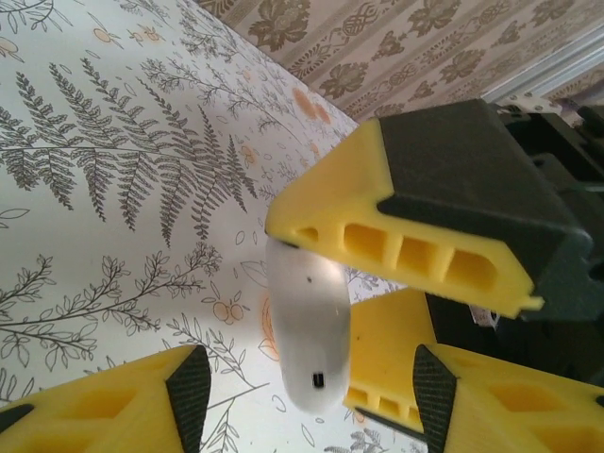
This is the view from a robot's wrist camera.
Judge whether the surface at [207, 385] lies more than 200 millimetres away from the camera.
No
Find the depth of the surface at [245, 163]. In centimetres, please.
25.4
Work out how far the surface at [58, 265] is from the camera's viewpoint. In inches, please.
5.1
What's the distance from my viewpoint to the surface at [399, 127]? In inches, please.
3.6
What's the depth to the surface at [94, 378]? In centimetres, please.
7.2
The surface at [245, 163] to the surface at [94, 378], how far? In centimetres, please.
19.7
